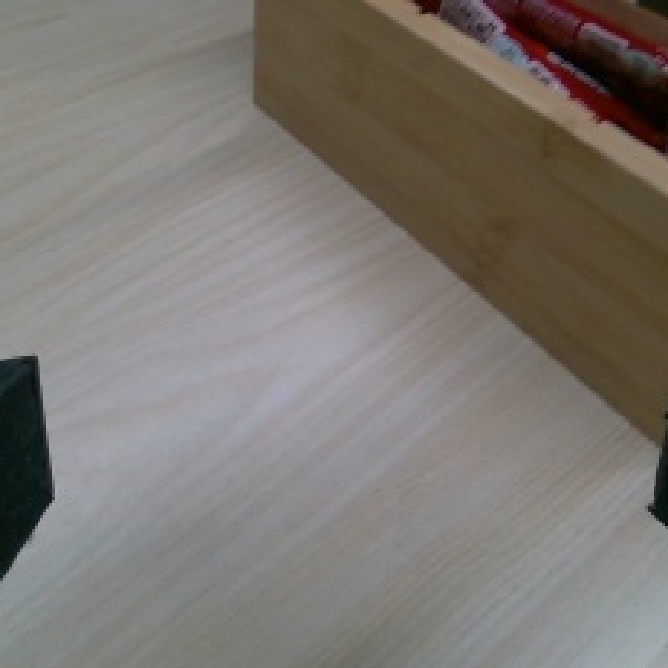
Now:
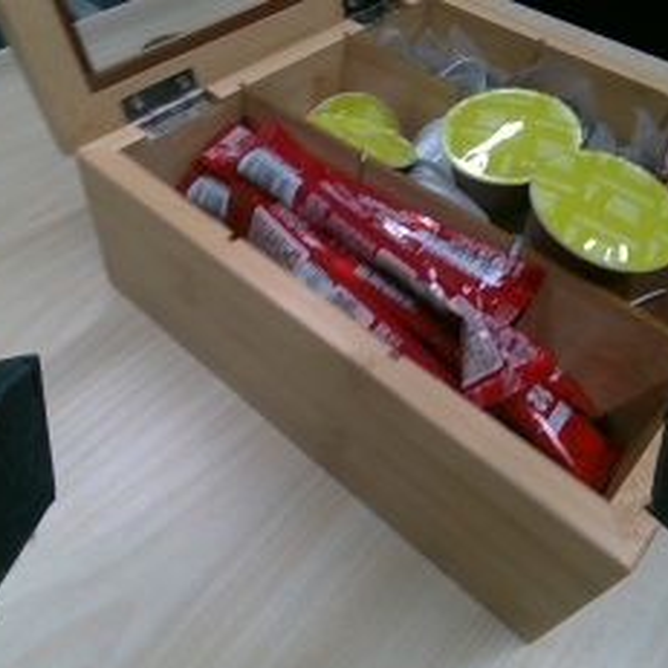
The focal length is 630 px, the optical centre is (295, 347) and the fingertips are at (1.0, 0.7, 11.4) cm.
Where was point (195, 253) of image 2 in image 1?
[379, 24]
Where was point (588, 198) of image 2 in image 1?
out of view
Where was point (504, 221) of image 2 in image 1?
out of view
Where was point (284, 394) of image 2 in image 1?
[444, 191]
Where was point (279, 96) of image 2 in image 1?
out of view
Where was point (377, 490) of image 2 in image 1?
[532, 294]
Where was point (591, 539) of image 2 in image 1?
out of view
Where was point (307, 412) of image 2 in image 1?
[469, 207]
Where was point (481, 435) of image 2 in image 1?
out of view
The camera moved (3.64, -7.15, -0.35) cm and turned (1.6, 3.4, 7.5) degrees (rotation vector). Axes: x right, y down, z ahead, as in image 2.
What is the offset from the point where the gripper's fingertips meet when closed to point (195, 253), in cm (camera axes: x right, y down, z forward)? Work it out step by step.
Match in image 1: (379, 24)
Lens distortion: small
With the camera's turn undone = (379, 24) rotated by (-1.6, -3.4, -7.5) degrees = (300, 42)
Disparity in y = 42 - 253 = -211 px
Pixels from centre = 42 - 347 = -305 px
Depth = (focal length * move down - pixels from centre * move ahead) / disparity = (630 * (-7.15) - (-305) * (-0.35)) / (-211) = (-4504.5 - 106.75) / (-211) = -4611.25 / (-211) = 21.9 cm
Right of the camera = (x - centre x) * depth / focal length = (195 - 295) * 21.9 / 630 = -3.5 cm
Down from the camera = (y - centre y) * depth / focal length = (253 - 347) * 21.9 / 630 = -3.3 cm
Offset = (right, down, depth) - fingertips = (-3.5, -3.3, 21.9) - (1.0, 0.7, 11.4) = (-4.5, -4.0, 10.5) cm
Would the fingertips close on that exact spot? no
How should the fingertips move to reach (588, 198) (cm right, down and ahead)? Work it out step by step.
Match in image 1: out of view, so can't triangulate
Depth ~ 21.0 cm
Right of the camera = (x - centre x) * depth / focal length = (588 - 295) * 21.0 / 630 = 9.8 cm
Down from the camera = (y - centre y) * depth / focal length = (198 - 347) * 21.0 / 630 = -5.0 cm
Offset = (right, down, depth) - fingertips = (9.8, -5.0, 21.0) - (1.0, 0.7, 11.4) = (8.8, -5.7, 9.6) cm
Would the fingertips close on that exact spot? no
